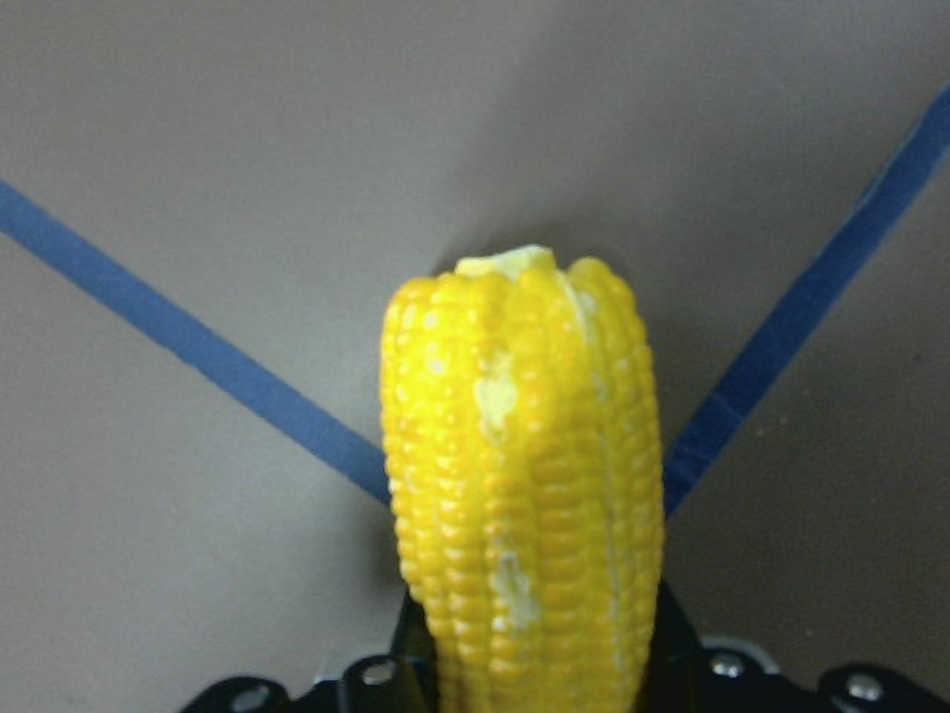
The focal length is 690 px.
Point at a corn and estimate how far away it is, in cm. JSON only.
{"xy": [520, 400], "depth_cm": 10.6}
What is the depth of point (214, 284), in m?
0.16
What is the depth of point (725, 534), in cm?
15.7
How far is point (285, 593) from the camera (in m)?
0.16
